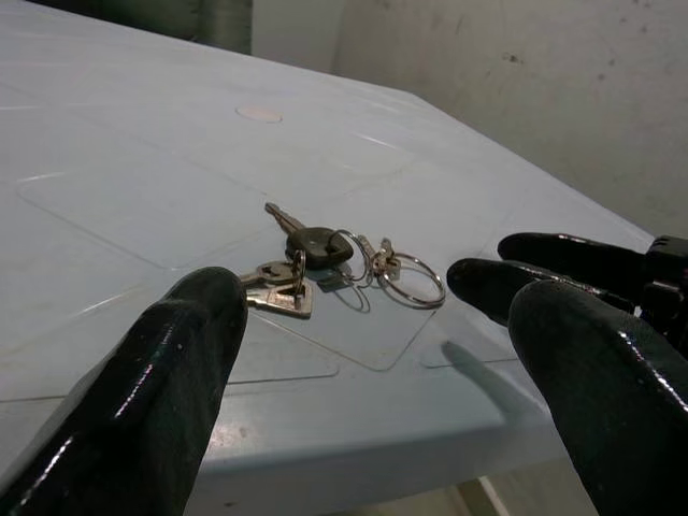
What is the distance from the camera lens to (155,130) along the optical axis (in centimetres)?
35.8

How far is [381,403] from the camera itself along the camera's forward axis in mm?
177

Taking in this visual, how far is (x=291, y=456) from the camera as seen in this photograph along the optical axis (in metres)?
0.148

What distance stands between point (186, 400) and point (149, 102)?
416 mm

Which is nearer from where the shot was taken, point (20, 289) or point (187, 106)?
point (20, 289)

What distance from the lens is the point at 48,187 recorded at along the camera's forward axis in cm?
24.4

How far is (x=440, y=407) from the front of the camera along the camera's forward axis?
184 millimetres

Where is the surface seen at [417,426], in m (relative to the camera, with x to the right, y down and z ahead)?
(0.027, 0.067, 0.173)

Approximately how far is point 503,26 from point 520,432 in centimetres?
92.8

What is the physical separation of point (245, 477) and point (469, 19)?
1.068 m

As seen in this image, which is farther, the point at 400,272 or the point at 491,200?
the point at 491,200

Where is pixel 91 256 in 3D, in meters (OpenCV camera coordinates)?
(-0.121, 0.000, 0.205)

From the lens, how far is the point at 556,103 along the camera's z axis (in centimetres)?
81.9

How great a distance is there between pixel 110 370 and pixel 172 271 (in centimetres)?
15.9

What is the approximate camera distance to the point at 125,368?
0.062 meters

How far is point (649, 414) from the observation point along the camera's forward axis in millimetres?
62

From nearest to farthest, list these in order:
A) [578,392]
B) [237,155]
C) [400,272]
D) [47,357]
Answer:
[578,392] → [47,357] → [400,272] → [237,155]

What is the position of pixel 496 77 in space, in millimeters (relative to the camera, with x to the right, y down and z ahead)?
(305, -370, 906)

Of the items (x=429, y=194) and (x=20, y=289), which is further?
(x=429, y=194)

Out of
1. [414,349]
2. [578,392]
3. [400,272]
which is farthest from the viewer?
[400,272]

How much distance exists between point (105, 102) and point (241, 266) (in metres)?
0.261

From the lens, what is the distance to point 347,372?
187mm

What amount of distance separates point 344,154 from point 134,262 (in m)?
0.267
